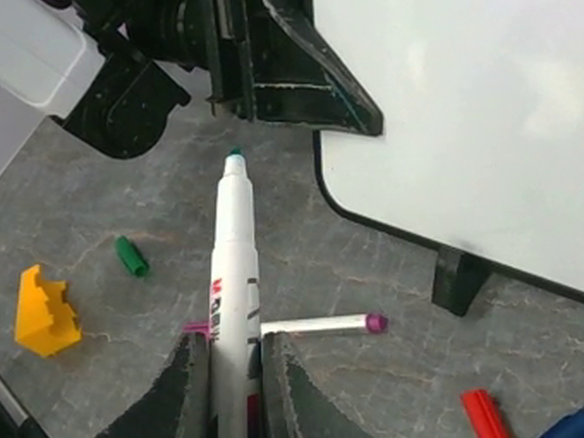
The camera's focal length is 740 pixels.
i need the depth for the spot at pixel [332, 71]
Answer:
400 mm.
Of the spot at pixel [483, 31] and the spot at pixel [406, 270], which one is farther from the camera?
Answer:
The spot at pixel [406, 270].
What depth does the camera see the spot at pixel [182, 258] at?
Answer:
531 mm.
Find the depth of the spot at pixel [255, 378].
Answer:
128 mm.
